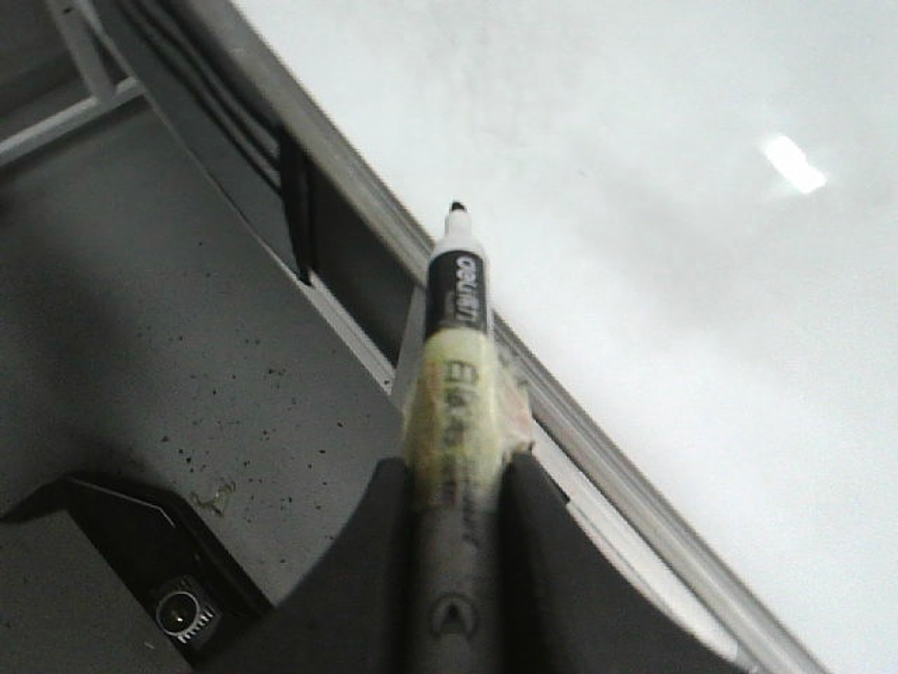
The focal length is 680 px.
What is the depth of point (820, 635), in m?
0.264
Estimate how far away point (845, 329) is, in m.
0.234
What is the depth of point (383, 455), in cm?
109.3
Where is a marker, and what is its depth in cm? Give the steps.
Location: (453, 417)
Opposite edges: (404, 439), (501, 437)
Size in the image = √((501 − 404)² + (439 − 437)²) = 97 px
Actual size ≈ 1.6 cm
Depth = focal length × actual size ÷ size in the image = 680 × 1.6 ÷ 97 = 11.2 cm
